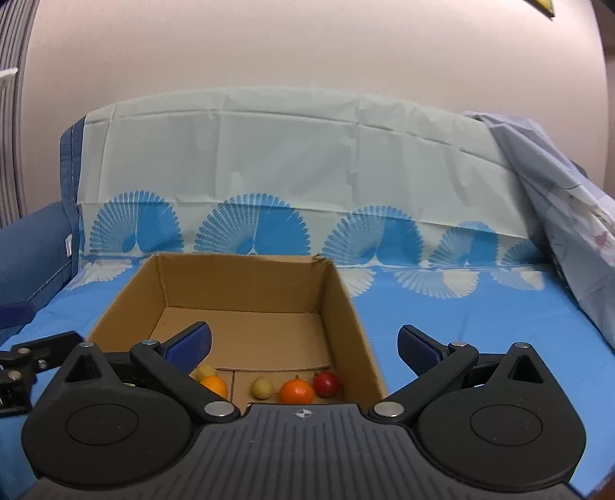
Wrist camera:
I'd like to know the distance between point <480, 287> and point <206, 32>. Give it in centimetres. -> 103.3 cm
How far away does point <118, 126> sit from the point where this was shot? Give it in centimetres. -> 55.6 cm
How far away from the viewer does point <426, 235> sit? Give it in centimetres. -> 69.6 cm
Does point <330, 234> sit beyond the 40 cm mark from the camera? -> yes
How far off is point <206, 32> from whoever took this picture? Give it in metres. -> 0.613 m
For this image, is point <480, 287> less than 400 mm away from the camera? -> no
